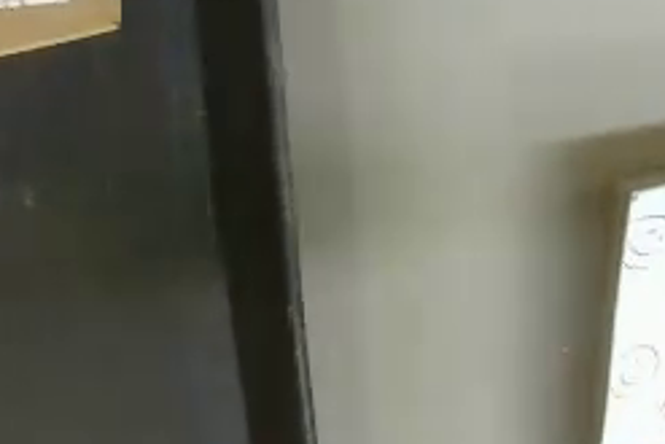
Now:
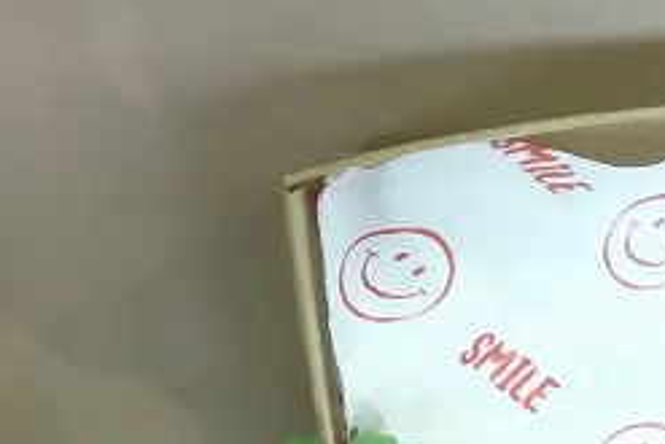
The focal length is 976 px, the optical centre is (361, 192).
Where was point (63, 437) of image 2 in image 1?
[443, 343]
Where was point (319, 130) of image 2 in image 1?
[614, 160]
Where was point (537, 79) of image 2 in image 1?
out of view
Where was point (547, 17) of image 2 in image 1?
out of view
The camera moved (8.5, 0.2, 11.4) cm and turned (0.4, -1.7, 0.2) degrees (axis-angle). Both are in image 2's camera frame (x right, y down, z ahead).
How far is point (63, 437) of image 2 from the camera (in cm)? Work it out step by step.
In image 1: (443, 343)
Lens distortion: too large to triangulate
Depth by eye: about 16.3 cm
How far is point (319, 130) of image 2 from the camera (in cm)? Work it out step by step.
In image 1: (614, 160)
Lens distortion: small
Corrected for the turn = (614, 160) rotated by (-0.4, 1.7, -0.2) degrees = (645, 166)
Parallax in x = 645 - 319 = 326 px
Pixels from centre = 645 - 361 = 284 px
Depth = (focal length * move right - pixels from centre * move ahead) / parallax = (976 * 8.5 - 284 * 11.4) / 326 = (8296 - 3237.6) / 326 = 5058.4 / 326 = 15.5 cm
